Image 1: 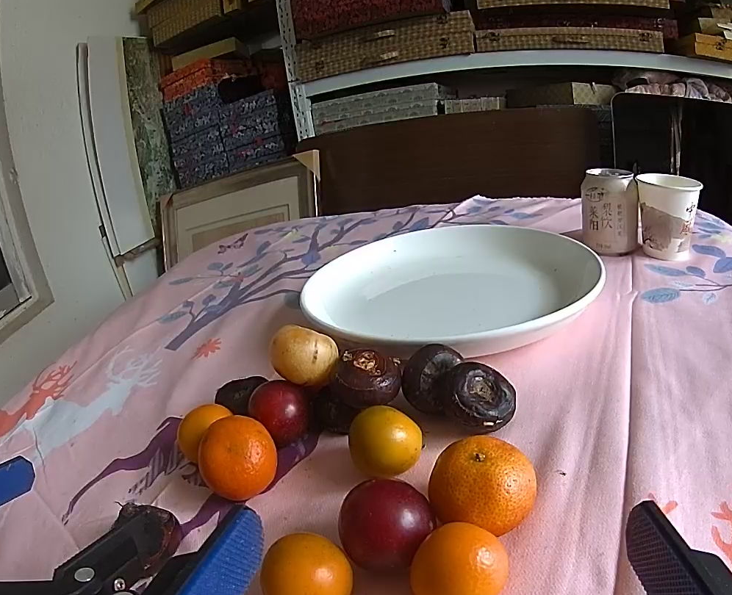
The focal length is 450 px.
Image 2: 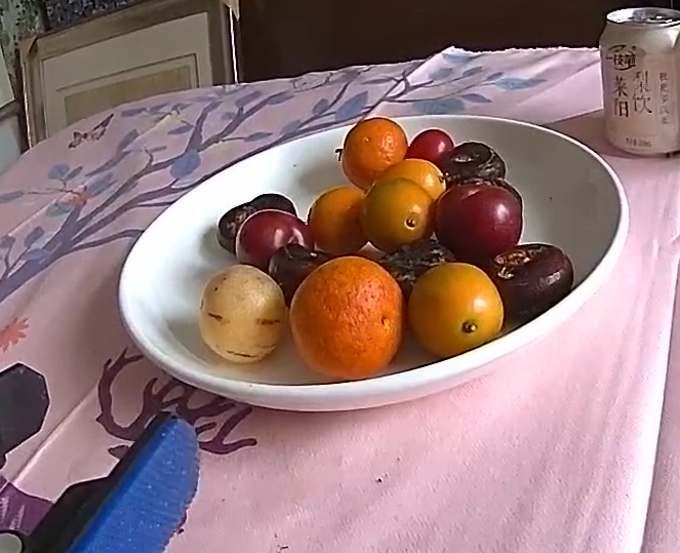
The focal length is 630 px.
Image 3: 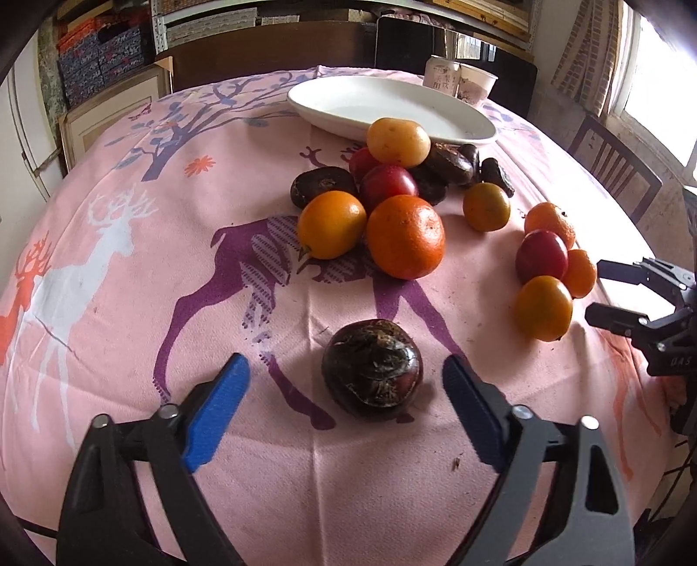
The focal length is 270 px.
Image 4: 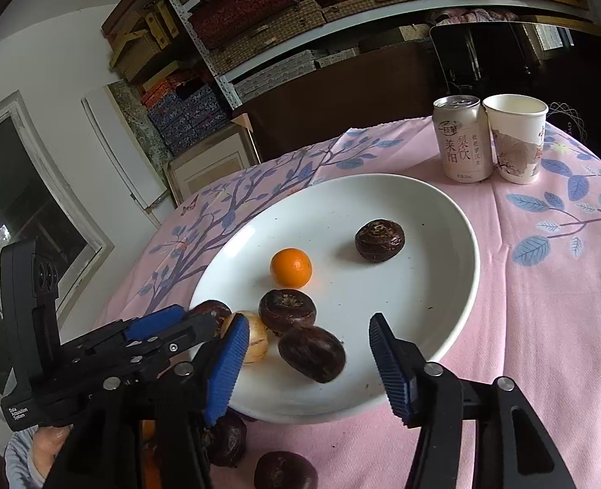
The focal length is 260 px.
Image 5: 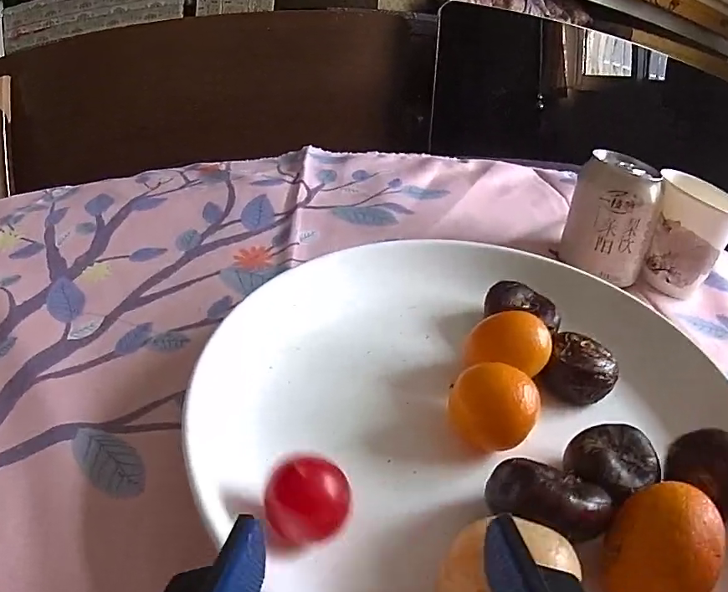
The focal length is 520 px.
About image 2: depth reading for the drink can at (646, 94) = 34.8 cm
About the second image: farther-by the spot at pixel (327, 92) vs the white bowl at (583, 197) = 28.3 cm
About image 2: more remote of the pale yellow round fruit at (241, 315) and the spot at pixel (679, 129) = The spot at pixel (679, 129)
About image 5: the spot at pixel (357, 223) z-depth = 38.6 cm
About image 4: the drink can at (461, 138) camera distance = 21.2 cm
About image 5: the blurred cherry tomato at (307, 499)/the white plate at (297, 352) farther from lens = The white plate
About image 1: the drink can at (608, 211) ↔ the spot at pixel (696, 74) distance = 107.1 cm
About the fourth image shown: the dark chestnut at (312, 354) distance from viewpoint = 13.4 cm
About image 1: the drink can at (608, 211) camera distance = 42.5 cm
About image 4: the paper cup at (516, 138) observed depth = 16.9 cm
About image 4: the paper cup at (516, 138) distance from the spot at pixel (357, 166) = 23.5 cm
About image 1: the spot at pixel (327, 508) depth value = 21.1 cm
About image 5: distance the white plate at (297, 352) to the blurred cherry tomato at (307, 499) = 10.2 cm
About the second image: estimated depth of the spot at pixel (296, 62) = 126.9 cm
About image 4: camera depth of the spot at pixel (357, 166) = 37.1 cm
